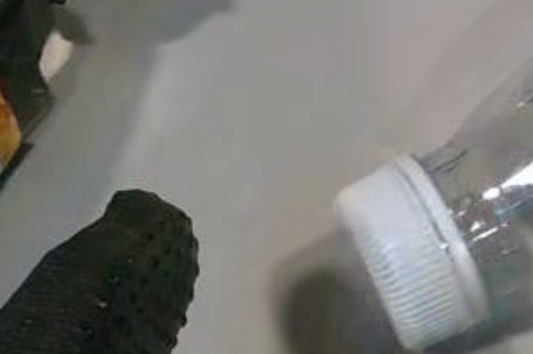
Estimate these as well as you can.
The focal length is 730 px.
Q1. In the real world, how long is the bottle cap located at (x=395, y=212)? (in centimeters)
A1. About 3.3 centimeters.

